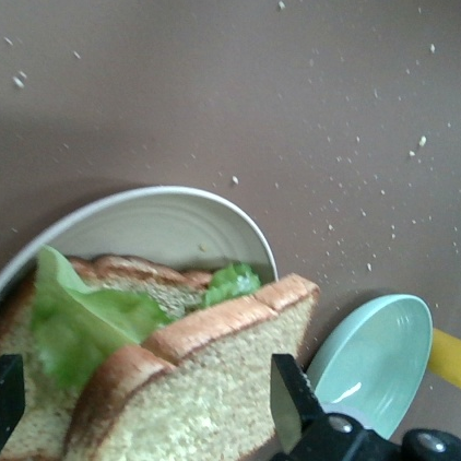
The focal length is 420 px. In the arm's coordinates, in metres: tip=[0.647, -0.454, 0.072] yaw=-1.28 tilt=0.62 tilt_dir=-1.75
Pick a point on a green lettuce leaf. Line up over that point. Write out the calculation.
Green lettuce leaf: pixel (80, 319)
Spot straight below the gripper: (105, 313)
Offset right in the picture: about -0.010 m
Offset up in the picture: about -0.002 m
Picture right, in the arm's axes = (cos(yaw), sin(yaw)) = (cos(-1.28), sin(-1.28)) = (0.287, -0.958)
Picture up, in the arm's axes = (-sin(yaw), cos(yaw)) = (0.958, 0.287)
Move = offset right * picture right + offset up * picture up = -0.010 * (0.287, -0.958) + (-0.002) * (0.958, 0.287) = (-0.005, 0.009) m
Goal = tip + move = (0.647, -0.454) + (-0.005, 0.009) = (0.642, -0.445) m
Length of the move = sqrt((-0.005)^2 + 0.009^2) = 0.010 m
Lined up to begin with (within 0.02 m)? 0.010 < 0.02, so yes
